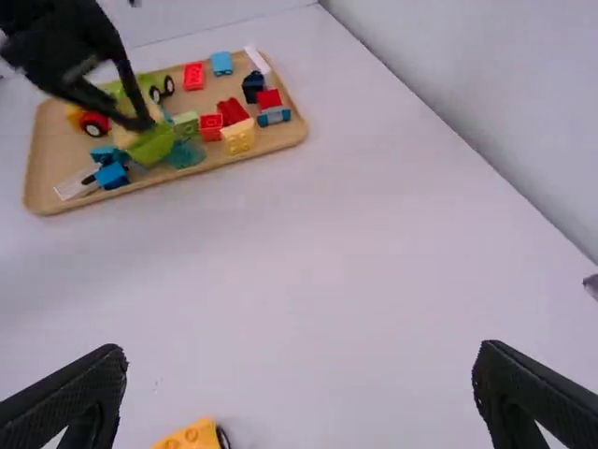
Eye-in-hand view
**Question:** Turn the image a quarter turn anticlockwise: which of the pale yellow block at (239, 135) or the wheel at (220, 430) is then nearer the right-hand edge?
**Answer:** The wheel

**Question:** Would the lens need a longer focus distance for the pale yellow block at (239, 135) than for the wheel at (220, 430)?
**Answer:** Yes

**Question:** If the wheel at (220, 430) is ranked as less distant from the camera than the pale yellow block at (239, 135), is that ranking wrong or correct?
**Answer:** Correct

